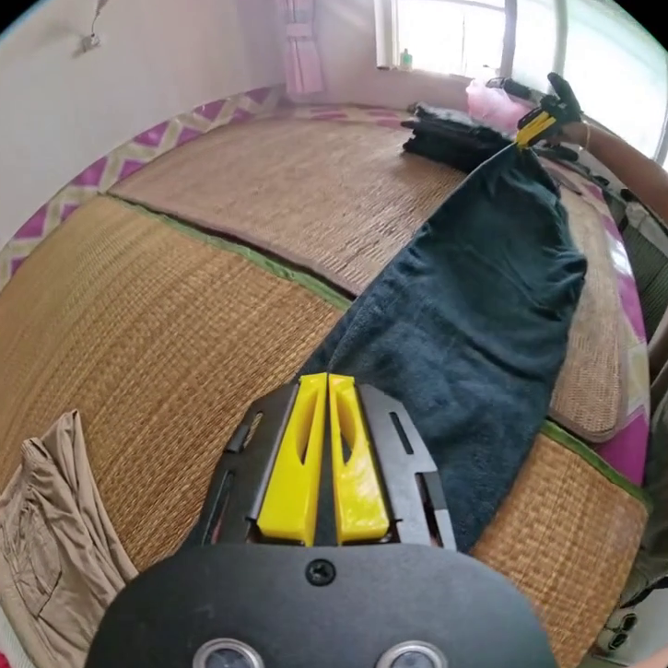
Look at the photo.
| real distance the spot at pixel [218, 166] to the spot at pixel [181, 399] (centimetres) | 120.1 |
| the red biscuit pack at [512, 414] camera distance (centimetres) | not found |
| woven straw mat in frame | 1 |
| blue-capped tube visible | 0 |
